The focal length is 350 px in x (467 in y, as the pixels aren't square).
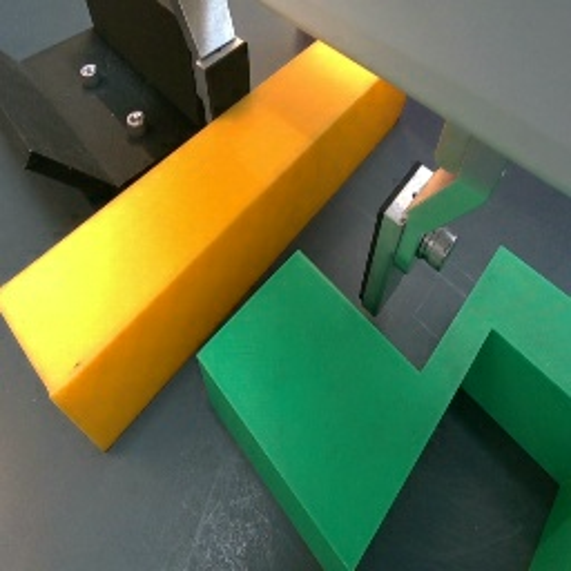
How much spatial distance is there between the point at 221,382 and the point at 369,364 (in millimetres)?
44

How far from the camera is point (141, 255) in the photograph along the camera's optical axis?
0.370ft

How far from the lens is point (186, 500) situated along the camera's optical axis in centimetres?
11.4

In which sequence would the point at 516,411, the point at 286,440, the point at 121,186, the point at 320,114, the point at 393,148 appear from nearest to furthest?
1. the point at 286,440
2. the point at 516,411
3. the point at 320,114
4. the point at 121,186
5. the point at 393,148

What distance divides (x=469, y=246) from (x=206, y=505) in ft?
0.466

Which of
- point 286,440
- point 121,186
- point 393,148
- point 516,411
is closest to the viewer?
point 286,440

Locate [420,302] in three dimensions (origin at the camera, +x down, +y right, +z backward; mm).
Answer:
(5, 61, -150)

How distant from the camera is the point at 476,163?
0.081 meters

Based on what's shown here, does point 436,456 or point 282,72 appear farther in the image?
point 282,72

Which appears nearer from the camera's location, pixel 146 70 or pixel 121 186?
pixel 121 186

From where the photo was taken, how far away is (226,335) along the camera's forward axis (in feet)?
0.351

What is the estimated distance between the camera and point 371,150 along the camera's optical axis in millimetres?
193

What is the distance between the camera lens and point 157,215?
0.397 ft

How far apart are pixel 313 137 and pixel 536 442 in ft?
0.376

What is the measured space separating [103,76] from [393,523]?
0.759 feet

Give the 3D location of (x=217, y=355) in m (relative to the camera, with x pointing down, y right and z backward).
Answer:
(0.016, -0.018, -0.104)

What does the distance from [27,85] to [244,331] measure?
0.595 feet

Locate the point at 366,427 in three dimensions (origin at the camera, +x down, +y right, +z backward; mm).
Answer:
(29, 24, -95)

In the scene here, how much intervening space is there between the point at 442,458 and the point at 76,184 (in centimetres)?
16.9

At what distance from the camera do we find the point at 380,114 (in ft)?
0.588

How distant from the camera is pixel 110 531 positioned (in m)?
0.110

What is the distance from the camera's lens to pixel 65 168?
0.144 meters

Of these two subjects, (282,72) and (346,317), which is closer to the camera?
(346,317)
